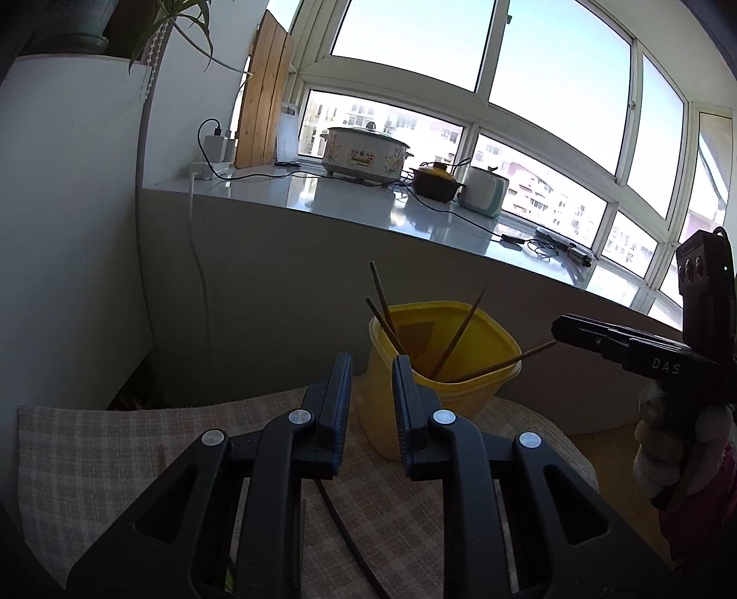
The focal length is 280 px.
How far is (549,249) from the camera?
65.6 centimetres

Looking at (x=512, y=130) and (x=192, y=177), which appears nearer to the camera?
(x=192, y=177)

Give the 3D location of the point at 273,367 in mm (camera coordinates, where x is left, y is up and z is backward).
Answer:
(160, -127, -446)

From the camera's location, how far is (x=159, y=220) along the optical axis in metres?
0.34

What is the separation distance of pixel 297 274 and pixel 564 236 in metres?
1.33

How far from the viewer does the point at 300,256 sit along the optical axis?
36.6 centimetres

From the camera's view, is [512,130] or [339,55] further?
[512,130]

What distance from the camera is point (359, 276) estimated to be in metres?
0.38

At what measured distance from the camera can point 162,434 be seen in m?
0.21

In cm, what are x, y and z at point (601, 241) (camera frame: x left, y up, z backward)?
(-123.4, 26.8, -111.0)

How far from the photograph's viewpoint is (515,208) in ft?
3.60

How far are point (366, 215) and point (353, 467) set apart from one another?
0.33 meters

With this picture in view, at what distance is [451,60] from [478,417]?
117.8cm

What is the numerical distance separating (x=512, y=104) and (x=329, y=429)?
1.29 meters

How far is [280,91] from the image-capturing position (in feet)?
2.25

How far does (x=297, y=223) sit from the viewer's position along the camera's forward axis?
0.35m

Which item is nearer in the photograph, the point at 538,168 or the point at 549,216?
the point at 538,168

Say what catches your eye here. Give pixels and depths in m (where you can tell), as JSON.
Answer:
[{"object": "checked beige cloth", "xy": [115, 443]}, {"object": "thin dark stick", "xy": [341, 525], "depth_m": 0.188}]
